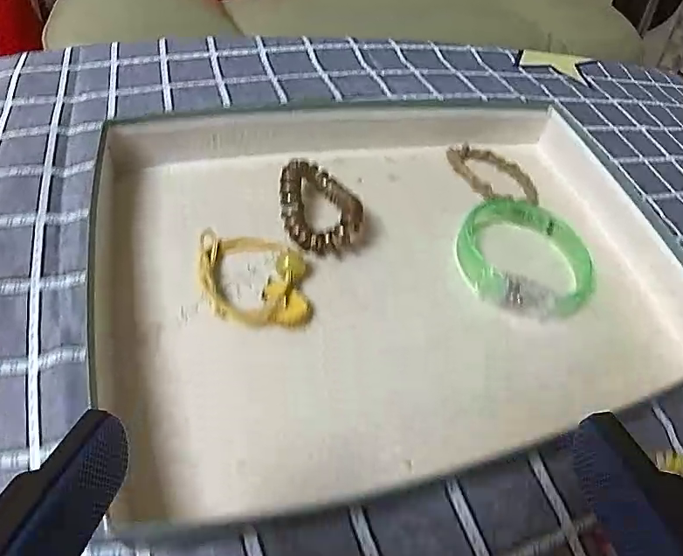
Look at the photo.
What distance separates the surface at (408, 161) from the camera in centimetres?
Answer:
The depth is 31.8 cm.
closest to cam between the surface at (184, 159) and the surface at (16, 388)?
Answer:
The surface at (16, 388), it seems.
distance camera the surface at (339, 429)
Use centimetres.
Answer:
Looks like 20.1 cm.
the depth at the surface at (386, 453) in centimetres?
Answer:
Depth: 19.8 cm.
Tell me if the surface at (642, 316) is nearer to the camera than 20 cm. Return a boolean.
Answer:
False
